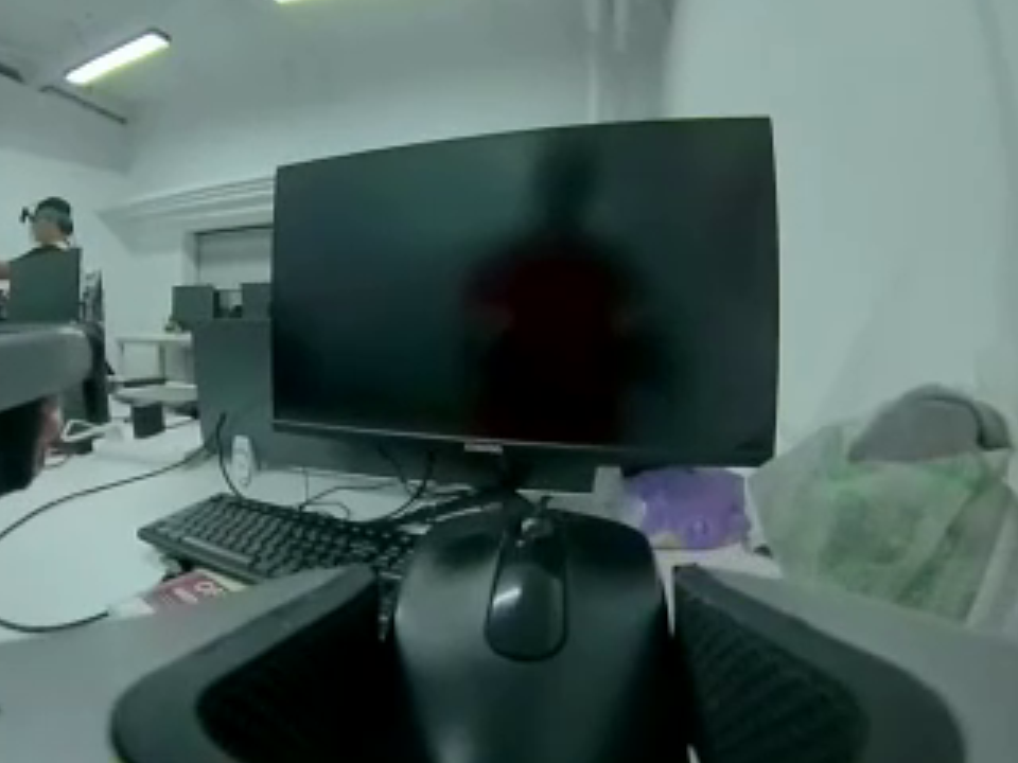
the monitor seen at (523, 297)_width: 0.36 m.
proximity winner the monitor seen at (523, 297) vs the black corded computer mouse seen at (523, 761): The black corded computer mouse.
the monitor seen at (523, 297) to the black corded computer mouse seen at (523, 761) dist: 0.47 m.
